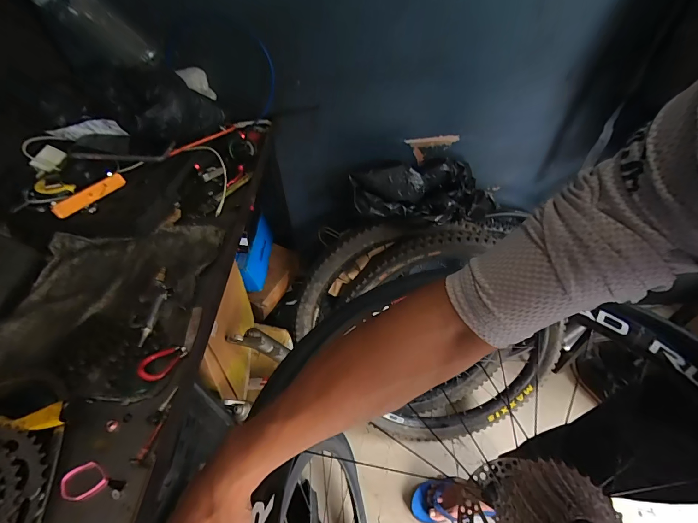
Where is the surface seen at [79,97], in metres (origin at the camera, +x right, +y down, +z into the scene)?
(-0.440, -0.267, 0.559)

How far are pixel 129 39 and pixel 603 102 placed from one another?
3.321ft

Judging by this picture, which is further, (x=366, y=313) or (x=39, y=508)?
(x=366, y=313)

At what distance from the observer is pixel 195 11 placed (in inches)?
27.93

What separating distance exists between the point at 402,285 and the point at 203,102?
0.49m

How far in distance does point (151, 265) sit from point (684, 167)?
58.4cm

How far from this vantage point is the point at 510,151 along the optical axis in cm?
89.6

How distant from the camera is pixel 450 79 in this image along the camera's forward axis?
877mm

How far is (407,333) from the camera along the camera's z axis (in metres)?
0.29

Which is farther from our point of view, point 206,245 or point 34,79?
point 34,79

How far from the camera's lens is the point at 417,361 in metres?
0.30

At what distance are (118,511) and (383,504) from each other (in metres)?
0.89

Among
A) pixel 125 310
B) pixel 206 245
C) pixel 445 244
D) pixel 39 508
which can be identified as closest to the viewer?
pixel 39 508

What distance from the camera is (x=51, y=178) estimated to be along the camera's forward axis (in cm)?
56.1

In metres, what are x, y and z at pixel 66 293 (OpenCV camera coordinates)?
(-0.419, 0.047, 0.505)

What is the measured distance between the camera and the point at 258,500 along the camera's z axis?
13.87 inches

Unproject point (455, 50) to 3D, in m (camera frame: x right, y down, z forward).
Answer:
(0.233, -0.463, 0.758)

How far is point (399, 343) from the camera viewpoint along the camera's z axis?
297 mm

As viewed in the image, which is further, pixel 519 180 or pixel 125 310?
pixel 519 180

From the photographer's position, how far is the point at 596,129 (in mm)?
844

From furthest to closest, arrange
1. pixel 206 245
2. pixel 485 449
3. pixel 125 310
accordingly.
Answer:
pixel 485 449 → pixel 206 245 → pixel 125 310

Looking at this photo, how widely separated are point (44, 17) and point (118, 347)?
0.63 m
